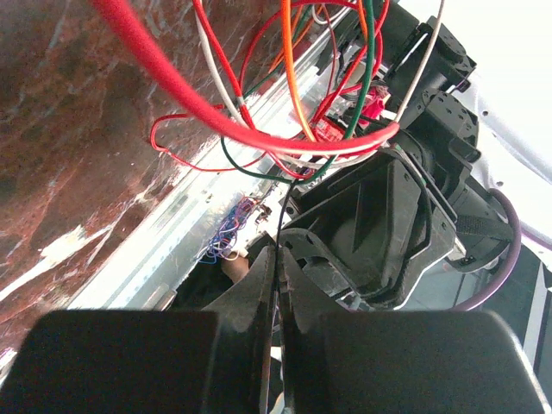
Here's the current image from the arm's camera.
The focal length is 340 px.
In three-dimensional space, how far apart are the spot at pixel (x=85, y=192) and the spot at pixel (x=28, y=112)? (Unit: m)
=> about 0.05 m
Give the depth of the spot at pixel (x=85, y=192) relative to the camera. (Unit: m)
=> about 0.12 m
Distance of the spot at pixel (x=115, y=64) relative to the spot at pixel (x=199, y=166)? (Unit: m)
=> about 0.15 m
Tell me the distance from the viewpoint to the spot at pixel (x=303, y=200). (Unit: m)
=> about 0.23 m
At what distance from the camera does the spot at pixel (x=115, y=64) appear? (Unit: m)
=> about 0.09 m
